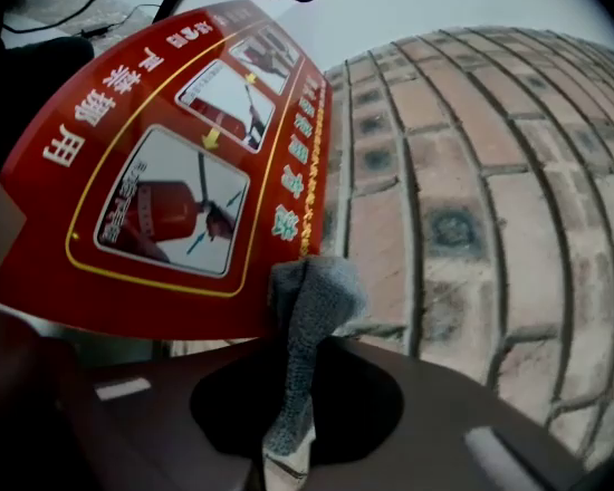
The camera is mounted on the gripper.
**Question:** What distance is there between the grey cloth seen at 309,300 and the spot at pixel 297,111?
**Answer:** approximately 17.1 cm

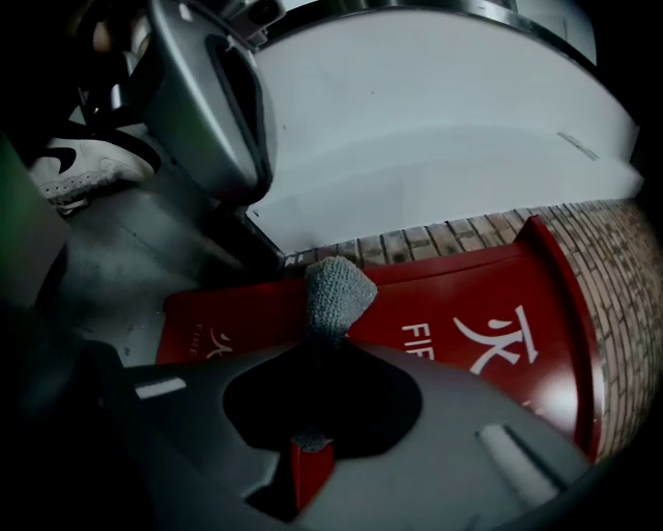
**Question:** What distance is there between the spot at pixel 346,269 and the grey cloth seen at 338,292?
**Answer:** approximately 1.7 cm

